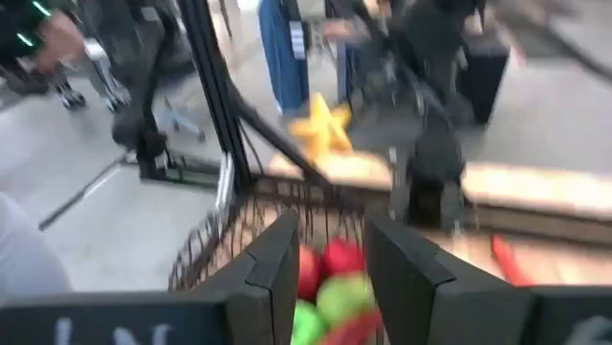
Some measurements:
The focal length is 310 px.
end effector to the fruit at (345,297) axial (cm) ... 20
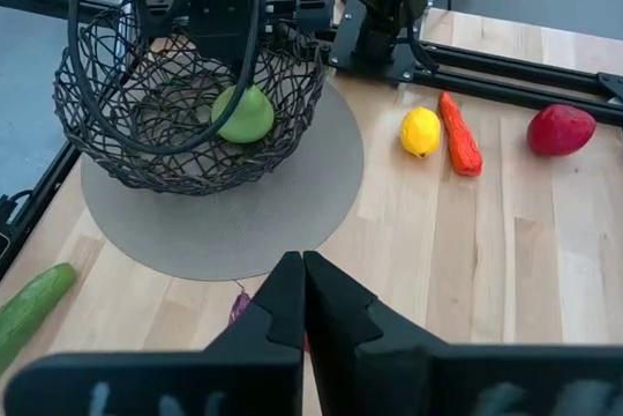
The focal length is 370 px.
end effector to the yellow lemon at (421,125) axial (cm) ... 38
